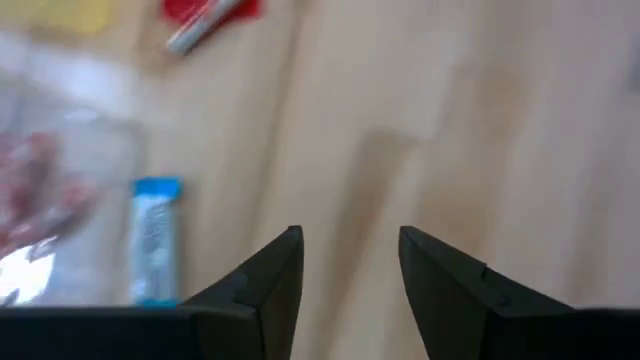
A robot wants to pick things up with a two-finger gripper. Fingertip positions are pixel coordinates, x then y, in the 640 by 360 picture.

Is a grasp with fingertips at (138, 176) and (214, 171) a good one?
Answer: No

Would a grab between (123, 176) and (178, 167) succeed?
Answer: No

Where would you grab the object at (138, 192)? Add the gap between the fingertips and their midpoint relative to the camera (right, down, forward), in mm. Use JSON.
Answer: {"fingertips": [[129, 243], [184, 245]], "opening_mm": 43, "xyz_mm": [-115, 42, 222]}

